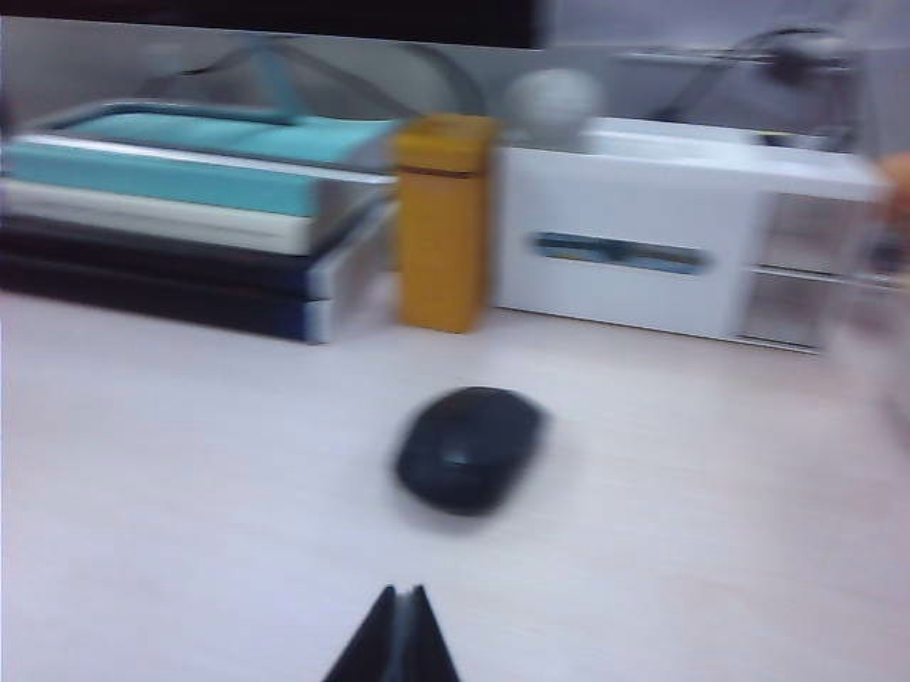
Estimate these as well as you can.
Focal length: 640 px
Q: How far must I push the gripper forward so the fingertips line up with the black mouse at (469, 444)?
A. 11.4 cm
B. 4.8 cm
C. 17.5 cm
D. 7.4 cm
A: C
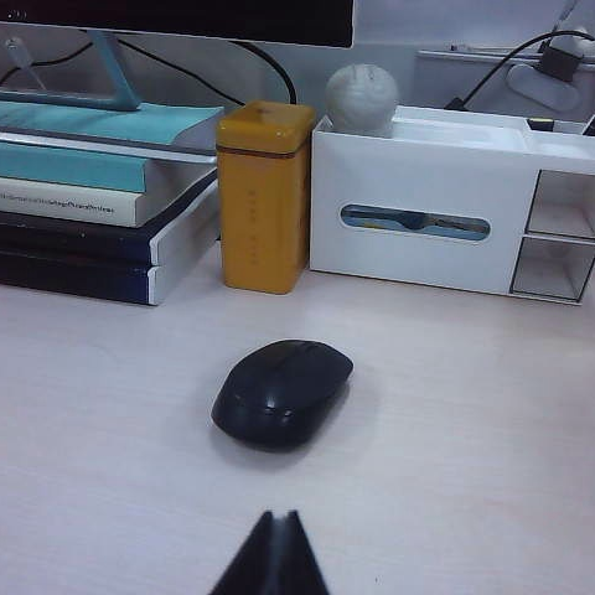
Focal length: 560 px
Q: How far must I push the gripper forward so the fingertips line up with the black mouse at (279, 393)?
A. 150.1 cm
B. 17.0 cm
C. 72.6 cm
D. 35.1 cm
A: B
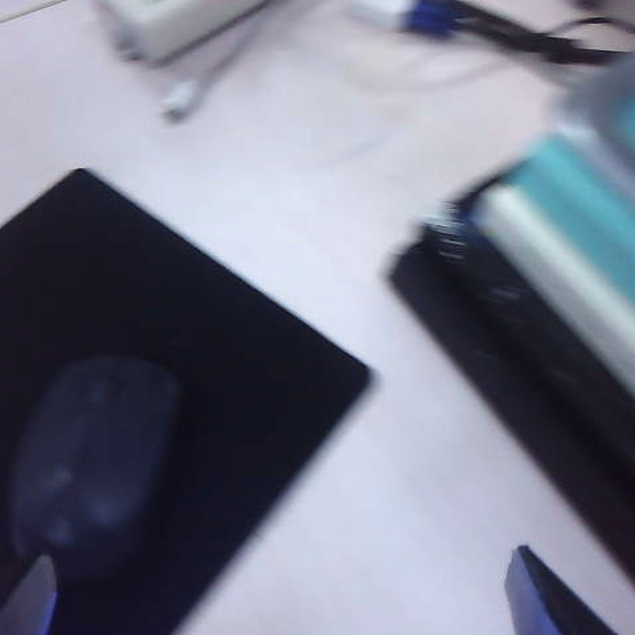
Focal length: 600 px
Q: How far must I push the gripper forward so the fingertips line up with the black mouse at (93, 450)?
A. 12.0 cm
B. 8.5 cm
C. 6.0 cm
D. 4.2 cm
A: A
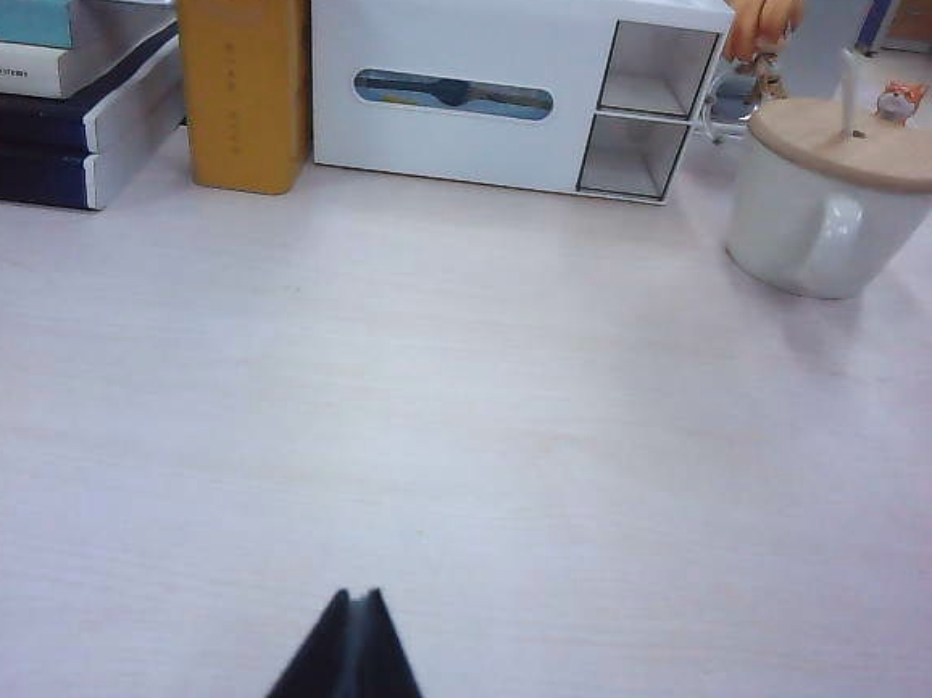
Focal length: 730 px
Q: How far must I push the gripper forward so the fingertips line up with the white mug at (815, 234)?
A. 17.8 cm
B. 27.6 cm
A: B
